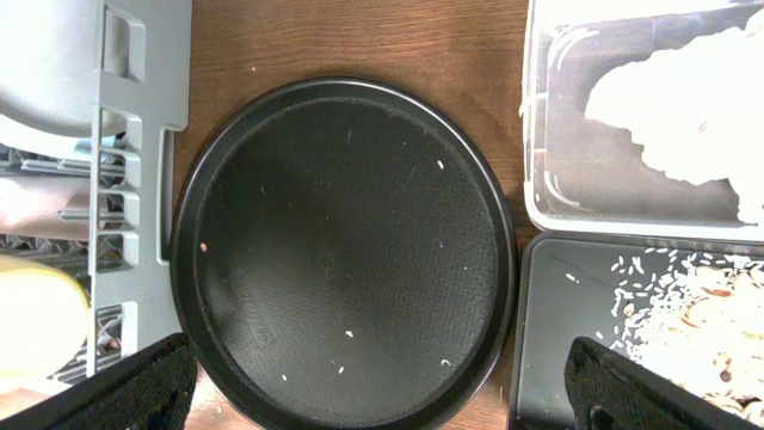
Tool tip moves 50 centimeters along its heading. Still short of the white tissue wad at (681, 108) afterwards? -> No.
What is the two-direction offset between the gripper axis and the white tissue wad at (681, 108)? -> 0.225 meters right, 0.024 meters up.
